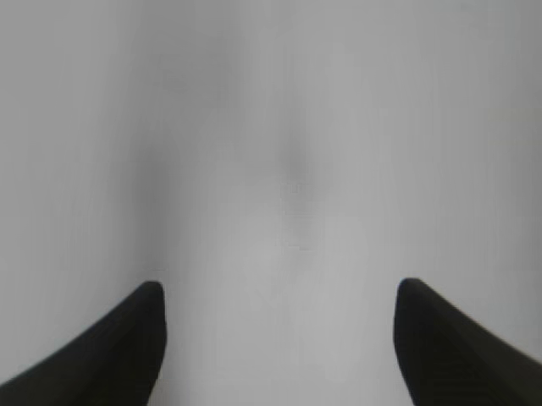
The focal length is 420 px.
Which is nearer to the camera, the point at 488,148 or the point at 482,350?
the point at 482,350

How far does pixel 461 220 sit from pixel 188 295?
23.4cm

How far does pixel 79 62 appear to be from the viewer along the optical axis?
1.151 feet

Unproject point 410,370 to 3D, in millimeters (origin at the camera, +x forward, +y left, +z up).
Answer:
(108, -36, -47)

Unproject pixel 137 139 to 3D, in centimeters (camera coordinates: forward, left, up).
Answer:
(35.0, 11.2, 4.1)

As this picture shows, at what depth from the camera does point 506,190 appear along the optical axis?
0.34 metres

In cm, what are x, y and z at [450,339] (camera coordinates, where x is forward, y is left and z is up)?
(8.7, -3.7, -3.1)

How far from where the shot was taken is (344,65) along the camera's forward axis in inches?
13.67

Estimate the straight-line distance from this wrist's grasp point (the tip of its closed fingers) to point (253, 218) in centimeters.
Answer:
22.9

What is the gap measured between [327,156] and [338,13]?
119 millimetres

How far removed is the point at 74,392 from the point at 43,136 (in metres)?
0.33

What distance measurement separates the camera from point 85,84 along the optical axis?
1.150ft

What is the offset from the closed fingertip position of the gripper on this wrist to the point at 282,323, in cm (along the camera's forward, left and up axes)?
(22.8, -0.7, -7.7)

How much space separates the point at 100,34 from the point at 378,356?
354 mm

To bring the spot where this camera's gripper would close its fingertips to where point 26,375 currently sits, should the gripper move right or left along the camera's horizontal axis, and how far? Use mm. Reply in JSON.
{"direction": "left", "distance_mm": 47}

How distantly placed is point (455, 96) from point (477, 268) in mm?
142

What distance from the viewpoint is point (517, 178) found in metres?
0.34

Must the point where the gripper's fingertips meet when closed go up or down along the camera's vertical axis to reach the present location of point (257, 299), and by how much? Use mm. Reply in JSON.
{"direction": "down", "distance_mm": 57}

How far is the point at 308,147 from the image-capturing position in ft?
1.14

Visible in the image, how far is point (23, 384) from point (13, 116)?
13.47 inches

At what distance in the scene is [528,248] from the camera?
34.3cm

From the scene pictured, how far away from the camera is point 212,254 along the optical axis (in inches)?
13.73

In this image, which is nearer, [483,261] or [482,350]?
[482,350]

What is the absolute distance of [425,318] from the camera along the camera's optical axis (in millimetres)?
98

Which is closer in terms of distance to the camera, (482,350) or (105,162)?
(482,350)
